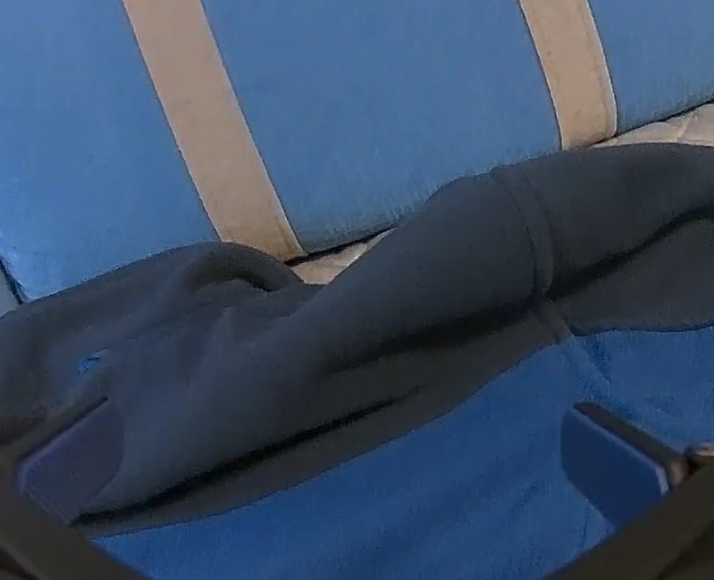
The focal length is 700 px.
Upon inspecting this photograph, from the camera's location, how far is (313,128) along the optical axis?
1.199 feet

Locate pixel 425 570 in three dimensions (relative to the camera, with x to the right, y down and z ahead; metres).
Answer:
(0.019, 0.079, 0.184)

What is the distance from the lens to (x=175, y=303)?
26.2 centimetres

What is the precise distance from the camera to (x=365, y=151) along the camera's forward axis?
0.373m

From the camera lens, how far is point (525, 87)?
1.234ft

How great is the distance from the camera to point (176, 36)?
336mm

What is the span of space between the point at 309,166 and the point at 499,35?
0.129 metres

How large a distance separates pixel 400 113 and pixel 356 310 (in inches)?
7.24

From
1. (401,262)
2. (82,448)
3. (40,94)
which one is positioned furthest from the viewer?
(40,94)

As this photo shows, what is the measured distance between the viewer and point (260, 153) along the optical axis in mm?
365

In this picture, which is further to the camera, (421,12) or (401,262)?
(421,12)

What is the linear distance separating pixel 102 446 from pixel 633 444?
8.9 cm

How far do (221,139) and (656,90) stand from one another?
264mm

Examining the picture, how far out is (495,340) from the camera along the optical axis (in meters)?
0.228

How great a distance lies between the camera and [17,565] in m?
0.064

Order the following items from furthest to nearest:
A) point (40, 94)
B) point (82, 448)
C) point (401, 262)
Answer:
point (40, 94), point (401, 262), point (82, 448)

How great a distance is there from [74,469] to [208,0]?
29.5 centimetres

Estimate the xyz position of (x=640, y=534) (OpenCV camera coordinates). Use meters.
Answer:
(0.031, 0.027, 0.069)

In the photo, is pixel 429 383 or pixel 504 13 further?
pixel 504 13

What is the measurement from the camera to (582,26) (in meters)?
0.370

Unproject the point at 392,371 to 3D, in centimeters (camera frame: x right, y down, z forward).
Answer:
(1.1, 2.6, 22.3)

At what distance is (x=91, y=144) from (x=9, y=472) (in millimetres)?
287
